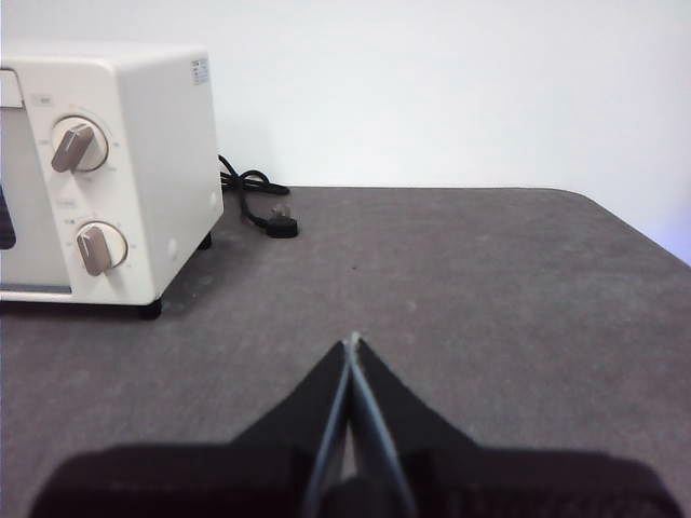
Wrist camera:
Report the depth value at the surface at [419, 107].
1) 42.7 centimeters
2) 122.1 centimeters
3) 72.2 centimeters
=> 3) 72.2 centimeters
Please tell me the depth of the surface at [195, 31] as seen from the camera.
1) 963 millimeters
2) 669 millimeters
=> 2) 669 millimeters
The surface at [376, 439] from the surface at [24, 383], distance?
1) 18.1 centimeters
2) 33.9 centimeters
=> 2) 33.9 centimeters
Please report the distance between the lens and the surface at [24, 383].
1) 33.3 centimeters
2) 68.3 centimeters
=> 1) 33.3 centimeters
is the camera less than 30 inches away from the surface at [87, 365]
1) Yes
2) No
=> 1) Yes
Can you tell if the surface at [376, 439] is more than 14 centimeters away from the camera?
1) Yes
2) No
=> 2) No
